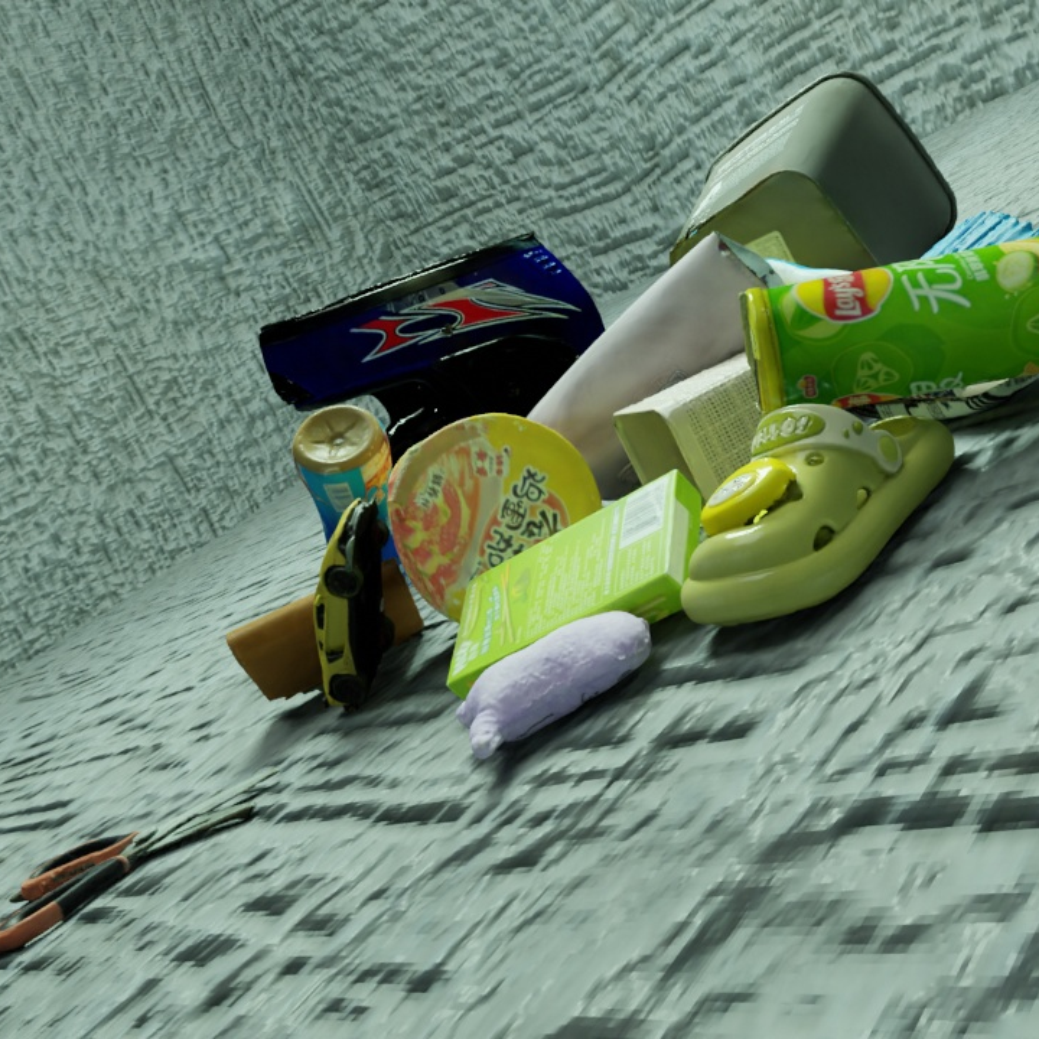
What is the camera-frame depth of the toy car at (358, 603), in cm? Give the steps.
Edges: (349, 505), (359, 708)
Real size across the view ≈ 13.4 cm
Size in the image = sqrt((359 - 349)^2 + (708 - 505)^2) = 203 px
Focal length ≈ 1320 px
Distance from the camera = focal length * real size / size in the image = 1320 * 13.4 / 203 = 87.1 cm
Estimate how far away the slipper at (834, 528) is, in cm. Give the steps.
Edges: (900, 417), (722, 626)
Real size across the view ≈ 13.5 cm
Size in the image = sqrt((900 - 722)^2 + (626 - 417)^2) = 275 px
Distance from the camera = focal length * real size / size in the image = 1320 * 13.5 / 275 = 64.8 cm
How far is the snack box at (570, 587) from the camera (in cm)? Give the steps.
Edges: (450, 662), (699, 531)
Real size across the view ≈ 15.5 cm
Size in the image = sqrt((699 - 450)^2 + (662 - 531)^2) = 281 px
Distance from the camera = focal length * real size / size in the image = 1320 * 15.5 / 281 = 72.8 cm
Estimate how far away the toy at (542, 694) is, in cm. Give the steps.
Edges: (459, 722), (646, 622)
Real size across the view ≈ 10.5 cm
Size in the image = sqrt((646 - 459)^2 + (722 - 622)^2) = 212 px
Distance from the camera = focal length * real size / size in the image = 1320 * 10.5 / 212 = 65.4 cm
